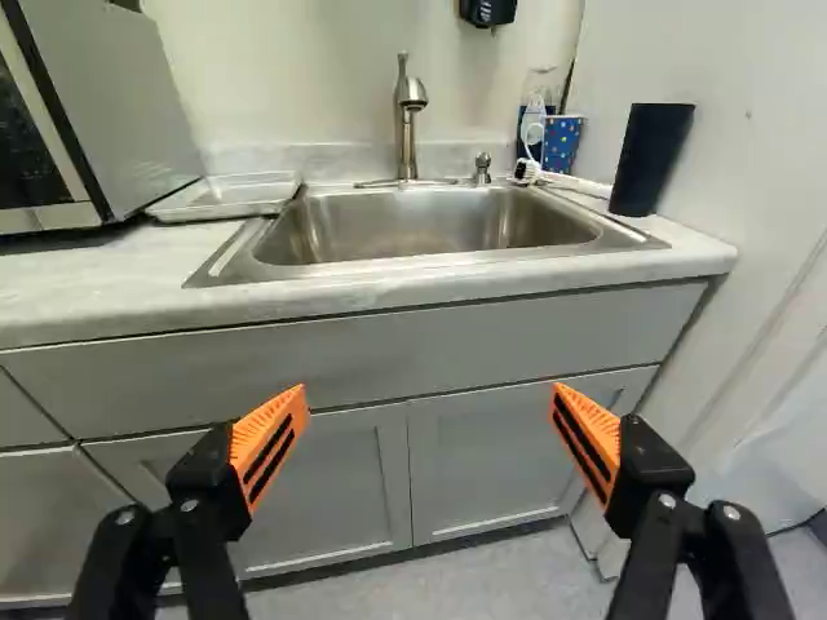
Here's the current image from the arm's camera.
Query: how wide the smaller blue dotted cup at column 564, row 128 is?
Result: I'd say 8.0 centimeters.
Query: How far back from the lens is the microwave at column 98, row 147?
Result: Depth: 42.7 centimeters.
Query: Find the distance between the smaller blue dotted cup at column 564, row 128 and the camera.
Result: Close to 70.0 centimeters.
